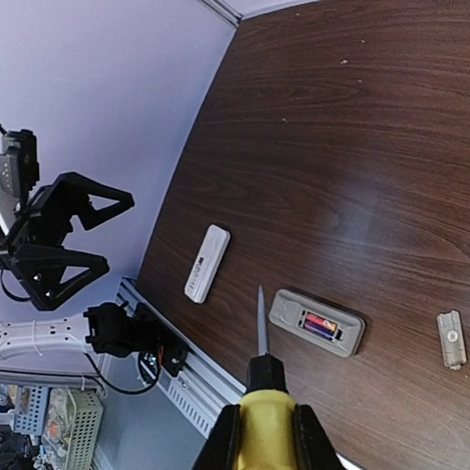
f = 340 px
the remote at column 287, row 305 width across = 5.2cm
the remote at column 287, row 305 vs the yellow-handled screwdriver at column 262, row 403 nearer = the yellow-handled screwdriver
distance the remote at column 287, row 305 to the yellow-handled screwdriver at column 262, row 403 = 35.1cm
